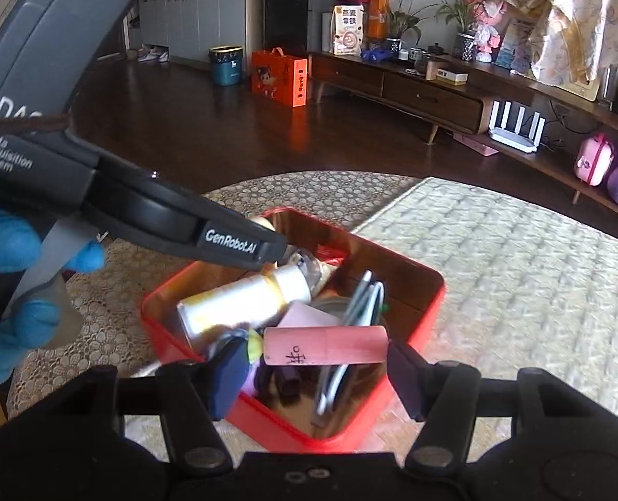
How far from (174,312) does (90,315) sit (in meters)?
0.12

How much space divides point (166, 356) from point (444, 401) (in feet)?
0.81

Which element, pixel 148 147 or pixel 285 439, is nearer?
pixel 285 439

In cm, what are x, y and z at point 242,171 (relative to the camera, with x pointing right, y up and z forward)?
(-28.5, 34.0, 162.8)

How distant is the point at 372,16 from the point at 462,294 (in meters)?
2.16

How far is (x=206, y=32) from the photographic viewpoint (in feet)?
9.46

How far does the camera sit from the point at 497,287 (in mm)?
384

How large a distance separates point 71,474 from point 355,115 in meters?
2.29

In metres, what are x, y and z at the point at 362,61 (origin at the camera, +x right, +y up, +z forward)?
(0.287, 1.036, 1.931)

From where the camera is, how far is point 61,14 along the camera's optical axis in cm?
7.2

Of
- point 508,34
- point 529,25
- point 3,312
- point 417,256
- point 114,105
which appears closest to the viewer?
point 3,312

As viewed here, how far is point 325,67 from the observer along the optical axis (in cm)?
211.8

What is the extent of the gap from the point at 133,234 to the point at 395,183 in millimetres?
495

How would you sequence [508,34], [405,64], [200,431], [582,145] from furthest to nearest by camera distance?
1. [405,64]
2. [508,34]
3. [582,145]
4. [200,431]

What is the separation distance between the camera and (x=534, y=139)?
4.983 feet

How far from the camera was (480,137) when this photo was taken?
1608 mm

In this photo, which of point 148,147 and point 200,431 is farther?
point 148,147

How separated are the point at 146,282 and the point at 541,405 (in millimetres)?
389

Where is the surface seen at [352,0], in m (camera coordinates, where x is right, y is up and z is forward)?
(0.249, 1.492, 1.950)

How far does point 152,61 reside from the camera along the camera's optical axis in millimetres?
3694

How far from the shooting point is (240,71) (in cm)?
264.7

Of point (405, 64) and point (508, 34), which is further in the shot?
point (405, 64)

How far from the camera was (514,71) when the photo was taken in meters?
1.50
